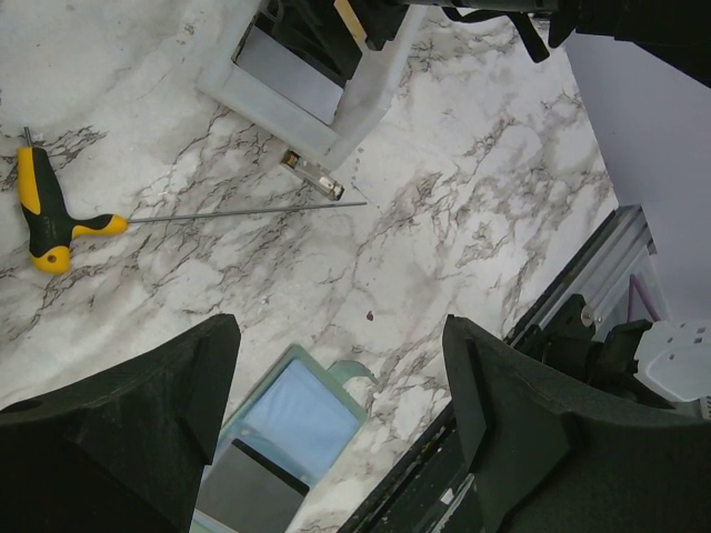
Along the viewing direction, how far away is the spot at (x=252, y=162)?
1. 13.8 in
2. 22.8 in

1

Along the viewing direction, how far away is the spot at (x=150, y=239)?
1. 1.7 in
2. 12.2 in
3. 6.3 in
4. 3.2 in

2

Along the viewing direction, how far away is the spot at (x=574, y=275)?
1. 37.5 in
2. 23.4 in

2

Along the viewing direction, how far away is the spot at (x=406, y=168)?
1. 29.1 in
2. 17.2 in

2

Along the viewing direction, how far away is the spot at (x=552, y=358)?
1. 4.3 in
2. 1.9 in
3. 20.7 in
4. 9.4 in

3

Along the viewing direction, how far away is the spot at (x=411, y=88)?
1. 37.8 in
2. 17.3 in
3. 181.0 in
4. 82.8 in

2

